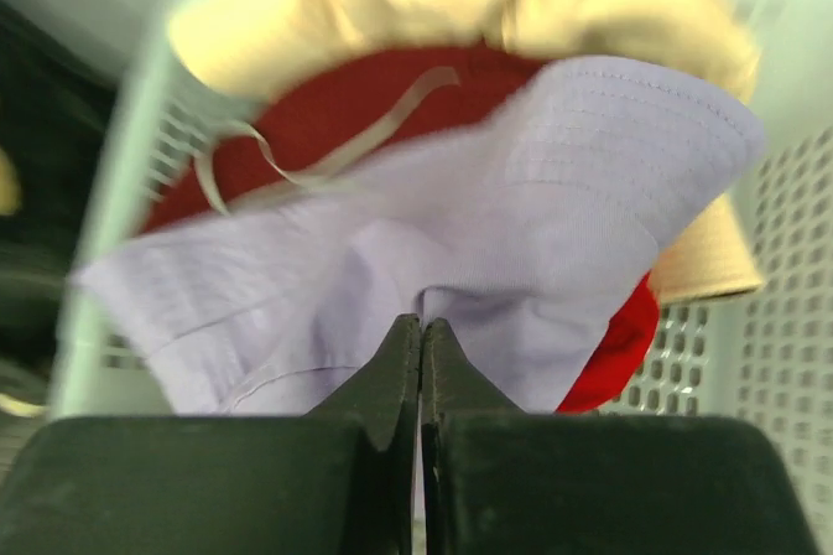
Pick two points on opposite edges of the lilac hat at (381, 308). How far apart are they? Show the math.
True size ≈ 25.1 cm
Edge pixels: (168, 398), (761, 150)
Size in pixels = sqrt((761 - 168)^2 + (398 - 150)^2) = 643 px
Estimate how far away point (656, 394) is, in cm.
28.1
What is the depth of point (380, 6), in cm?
23.3
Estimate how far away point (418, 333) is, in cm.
12.8
